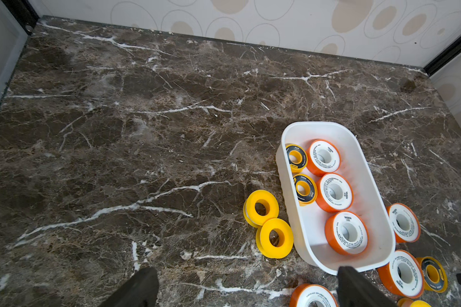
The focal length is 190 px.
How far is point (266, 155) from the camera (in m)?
0.393
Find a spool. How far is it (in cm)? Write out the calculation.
Pixel: (401, 275)
Edge pixels: (389, 291), (418, 263)
Size in pixels = √((418 − 389)² + (291 − 263)²) = 40 px
Real size ≈ 7.6 cm
Depth = focal length × real size ÷ size in pixels = 190 × 7.6 ÷ 40 = 36.1 cm
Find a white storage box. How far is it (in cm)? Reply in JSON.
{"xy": [308, 217], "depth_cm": 35.8}
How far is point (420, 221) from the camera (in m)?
0.413
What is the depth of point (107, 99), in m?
0.364
